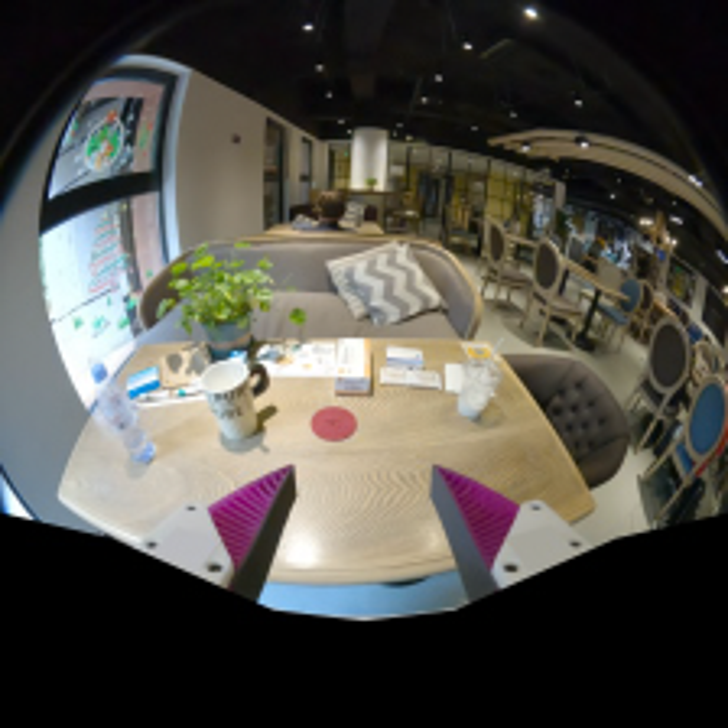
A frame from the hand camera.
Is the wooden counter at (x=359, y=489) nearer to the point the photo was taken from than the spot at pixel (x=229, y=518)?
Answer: no
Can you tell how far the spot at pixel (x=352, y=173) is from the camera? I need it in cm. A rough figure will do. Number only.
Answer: 436
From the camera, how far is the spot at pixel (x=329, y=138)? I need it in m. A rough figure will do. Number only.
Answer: 4.46
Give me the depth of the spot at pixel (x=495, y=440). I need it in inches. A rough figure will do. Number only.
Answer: 21
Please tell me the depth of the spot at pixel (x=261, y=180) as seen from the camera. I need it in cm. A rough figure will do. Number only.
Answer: 289
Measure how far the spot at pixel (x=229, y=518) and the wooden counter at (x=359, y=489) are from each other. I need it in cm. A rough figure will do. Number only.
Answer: 38
